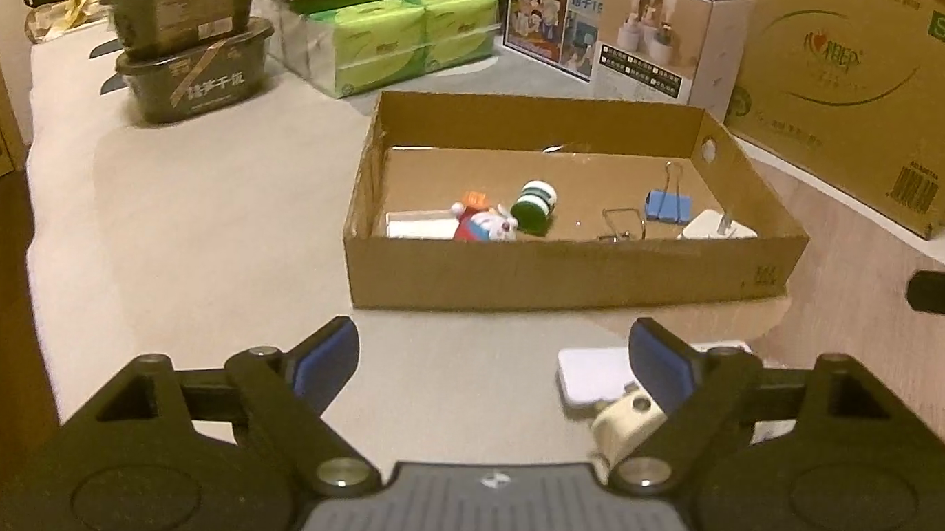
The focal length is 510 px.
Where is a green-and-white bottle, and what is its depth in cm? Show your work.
Position in the image: (535, 205)
Endpoints: (515, 199), (554, 215)
Size in the image = √((554 − 515)² + (215 − 199)²) = 42 px
Actual size ≈ 3.3 cm
Distance = focal length × actual size ÷ size in the image = 510 × 3.3 ÷ 42 = 40.1 cm
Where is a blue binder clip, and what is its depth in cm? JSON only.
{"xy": [667, 205], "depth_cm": 43.3}
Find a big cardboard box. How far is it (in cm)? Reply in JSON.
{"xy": [860, 60], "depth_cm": 44.4}
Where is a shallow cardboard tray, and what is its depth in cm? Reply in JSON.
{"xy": [564, 274], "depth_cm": 32.1}
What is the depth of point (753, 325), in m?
0.343
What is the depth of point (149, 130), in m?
0.492
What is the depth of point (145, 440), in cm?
5.6
